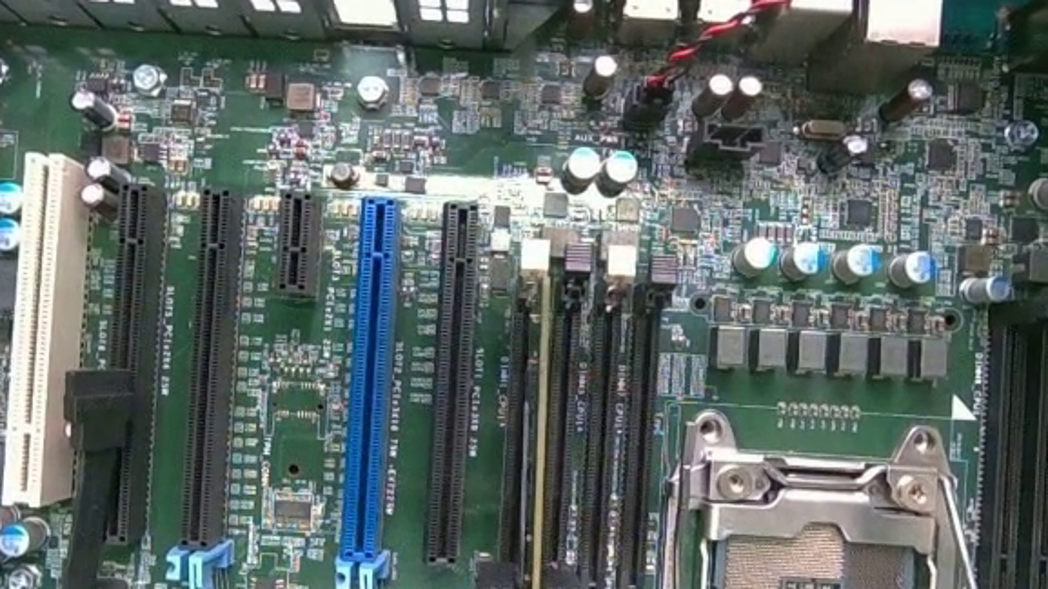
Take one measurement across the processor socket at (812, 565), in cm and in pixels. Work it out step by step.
Physical size ≈ 7.5 cm
Endpoints: (675, 553), (955, 578)
Apparent size = √((955 - 675)² + (578 - 553)²) = 281 px
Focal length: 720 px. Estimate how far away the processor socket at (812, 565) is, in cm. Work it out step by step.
Depth = focal length × physical size / apparent size = 720 × 7.5 / 281 = 19.2 cm
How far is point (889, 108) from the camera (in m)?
0.19
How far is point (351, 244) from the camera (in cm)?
18.8
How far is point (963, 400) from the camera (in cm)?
18.7
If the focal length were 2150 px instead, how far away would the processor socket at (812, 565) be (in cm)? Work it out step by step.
Depth = focal length × physical size / apparent size = 2150 × 7.5 / 281 = 57.4 cm
